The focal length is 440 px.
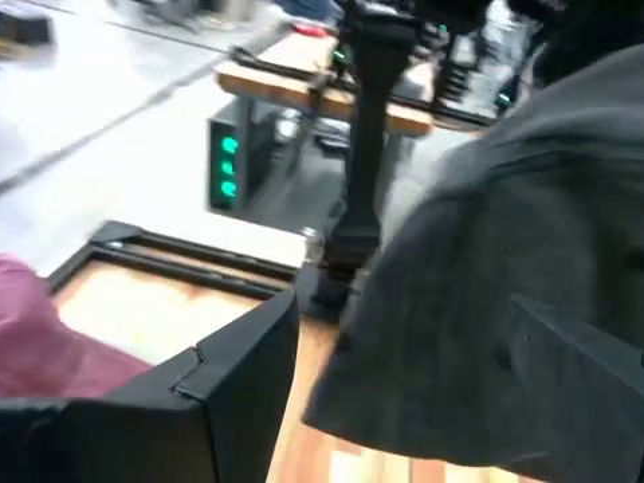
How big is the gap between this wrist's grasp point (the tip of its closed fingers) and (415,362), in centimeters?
5.9

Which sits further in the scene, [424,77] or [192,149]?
[192,149]

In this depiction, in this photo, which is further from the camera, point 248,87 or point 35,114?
point 35,114

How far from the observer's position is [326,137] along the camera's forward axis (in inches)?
106.84

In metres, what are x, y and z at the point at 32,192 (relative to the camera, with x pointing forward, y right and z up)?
(2.168, -1.352, 0.230)

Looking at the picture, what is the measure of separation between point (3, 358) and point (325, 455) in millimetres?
332

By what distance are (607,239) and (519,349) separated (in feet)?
0.213

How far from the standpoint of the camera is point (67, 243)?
1926 mm

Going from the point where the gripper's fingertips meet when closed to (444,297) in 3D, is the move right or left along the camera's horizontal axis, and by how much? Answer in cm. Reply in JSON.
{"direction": "right", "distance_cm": 2.3}

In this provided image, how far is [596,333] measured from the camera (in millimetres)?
77

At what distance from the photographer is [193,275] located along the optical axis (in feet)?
2.203

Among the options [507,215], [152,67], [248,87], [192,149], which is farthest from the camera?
[152,67]

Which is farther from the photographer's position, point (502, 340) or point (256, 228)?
point (256, 228)

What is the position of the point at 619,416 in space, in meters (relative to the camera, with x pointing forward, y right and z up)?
(0.062, 0.046, -0.027)

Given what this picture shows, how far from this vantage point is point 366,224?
0.580 meters

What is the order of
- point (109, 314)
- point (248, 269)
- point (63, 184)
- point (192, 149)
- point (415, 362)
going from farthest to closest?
point (192, 149) > point (63, 184) > point (248, 269) > point (109, 314) > point (415, 362)

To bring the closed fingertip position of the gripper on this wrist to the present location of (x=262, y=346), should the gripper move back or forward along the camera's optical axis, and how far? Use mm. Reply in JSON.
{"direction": "back", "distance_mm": 29}

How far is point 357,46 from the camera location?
0.483 m

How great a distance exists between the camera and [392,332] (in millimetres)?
157

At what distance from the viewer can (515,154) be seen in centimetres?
13.2

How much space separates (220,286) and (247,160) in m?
1.179

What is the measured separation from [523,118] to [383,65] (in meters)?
0.394

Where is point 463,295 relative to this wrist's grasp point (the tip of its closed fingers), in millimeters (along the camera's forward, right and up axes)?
(40, 29, 1)

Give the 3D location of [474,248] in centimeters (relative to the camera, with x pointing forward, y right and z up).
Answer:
(14.1, 5.1, -0.2)

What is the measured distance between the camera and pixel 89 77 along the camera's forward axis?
3.329 m

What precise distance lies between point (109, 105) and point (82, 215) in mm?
1268

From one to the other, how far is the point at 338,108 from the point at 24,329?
136.5 cm
